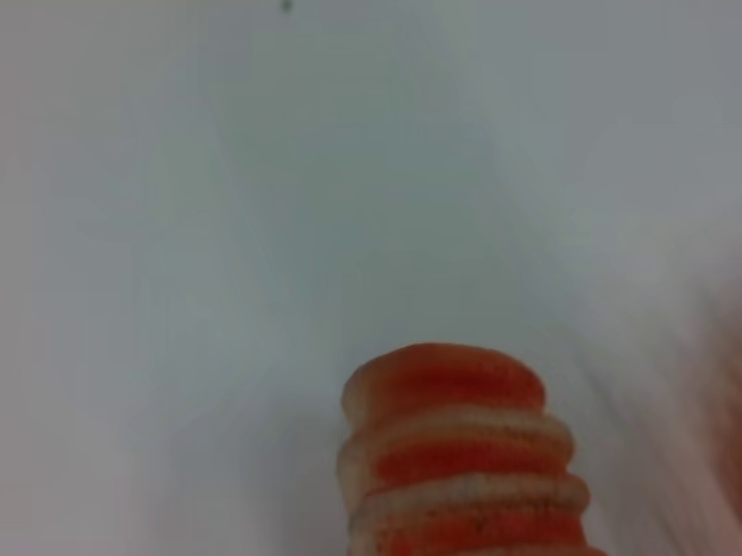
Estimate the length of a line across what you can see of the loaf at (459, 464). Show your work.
Physical size ~ 5.7 cm
Endpoints: (336, 464), (569, 464)
Size in the image = 569 - 336 = 233 px
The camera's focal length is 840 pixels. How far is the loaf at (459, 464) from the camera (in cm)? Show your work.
Depth = focal length * physical size / size in the image = 840 * 5.7 / 233 = 20.5 cm
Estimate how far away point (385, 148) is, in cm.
29.4
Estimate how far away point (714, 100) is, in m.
0.353
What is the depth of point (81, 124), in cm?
26.7
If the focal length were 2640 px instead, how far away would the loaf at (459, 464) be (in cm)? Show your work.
Depth = focal length * physical size / size in the image = 2640 * 5.7 / 233 = 64.6 cm
